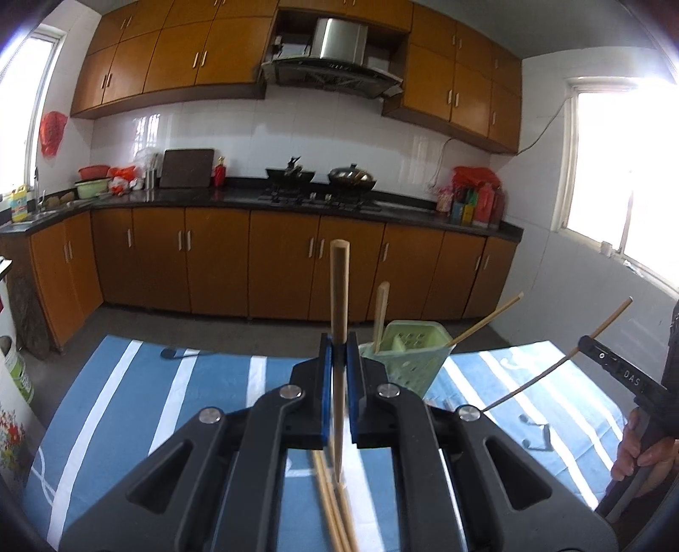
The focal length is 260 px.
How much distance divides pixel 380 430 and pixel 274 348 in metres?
1.490

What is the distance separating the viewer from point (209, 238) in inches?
52.86

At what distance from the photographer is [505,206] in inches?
74.17

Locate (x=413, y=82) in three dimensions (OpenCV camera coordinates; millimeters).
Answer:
(500, -1311, 1341)

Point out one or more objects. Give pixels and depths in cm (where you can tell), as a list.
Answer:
- pale green perforated utensil holder (408, 361): 33.5 cm
- window (628, 170)
- blue striped tablecloth (149, 408): 29.1 cm
- wooden chopstick (340, 297): 10.1 cm

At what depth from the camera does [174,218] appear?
1.251 metres

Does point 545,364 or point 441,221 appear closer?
point 545,364

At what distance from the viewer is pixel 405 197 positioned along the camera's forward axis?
2.046 metres

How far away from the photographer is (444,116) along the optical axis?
147.1cm

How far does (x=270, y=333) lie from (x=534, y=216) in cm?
212.0

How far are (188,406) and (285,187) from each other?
1.464 metres

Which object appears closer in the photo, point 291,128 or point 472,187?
point 291,128

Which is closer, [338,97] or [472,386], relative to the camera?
[472,386]

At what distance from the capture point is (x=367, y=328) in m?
1.789

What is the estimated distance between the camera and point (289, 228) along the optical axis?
1.416m

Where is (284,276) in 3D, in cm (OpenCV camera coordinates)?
(-32.2, -0.3, 152.7)

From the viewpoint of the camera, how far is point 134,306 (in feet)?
4.836

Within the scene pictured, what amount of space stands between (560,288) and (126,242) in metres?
2.898
